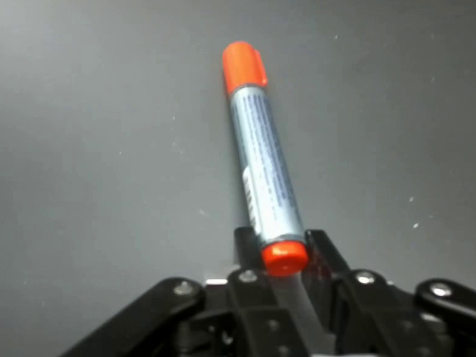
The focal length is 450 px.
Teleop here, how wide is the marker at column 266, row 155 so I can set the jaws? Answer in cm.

1.9 centimetres.

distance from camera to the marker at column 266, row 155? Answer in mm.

186 millimetres.

